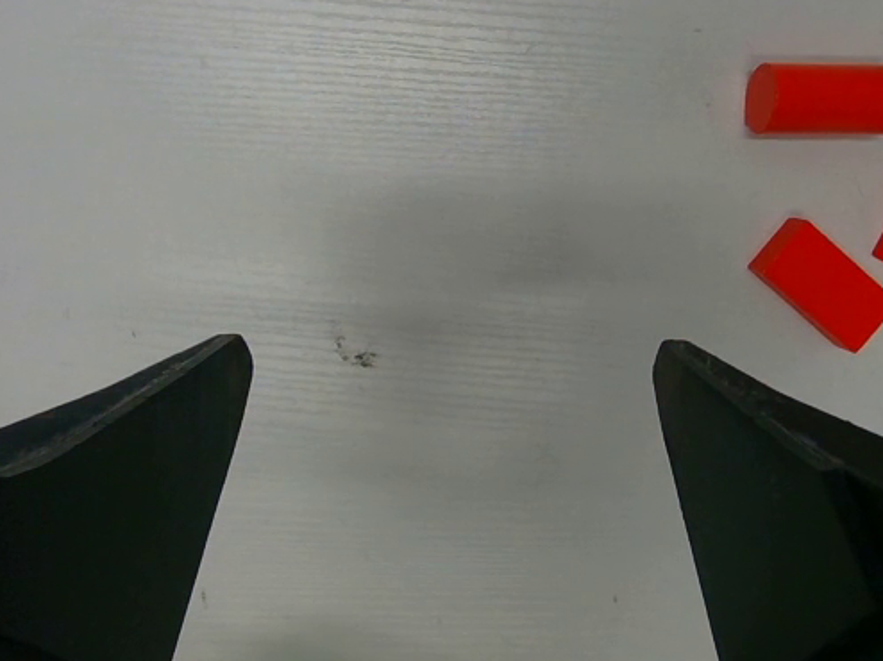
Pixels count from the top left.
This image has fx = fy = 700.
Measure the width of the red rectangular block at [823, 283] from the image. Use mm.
26 mm, roughly.
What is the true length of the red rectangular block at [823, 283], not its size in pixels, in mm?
I'd guess 52 mm.
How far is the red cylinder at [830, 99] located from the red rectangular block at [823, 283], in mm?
They're about 66 mm apart.
